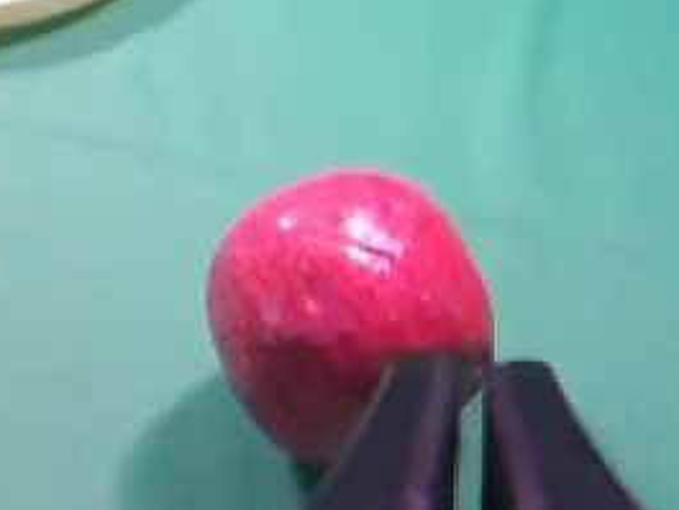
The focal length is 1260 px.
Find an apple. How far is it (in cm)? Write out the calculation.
Position in the image: (347, 308)
Endpoints: (231, 377), (451, 222)
Span in the image = sqrt((451 - 231)^2 + (377 - 222)^2) = 269 px
Real span ≈ 7.1 cm
Depth = focal length * real span / span in the image = 1260 * 7.1 / 269 = 33.3 cm
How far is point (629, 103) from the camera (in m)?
0.477
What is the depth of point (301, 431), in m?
0.328
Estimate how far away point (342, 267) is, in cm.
32.2
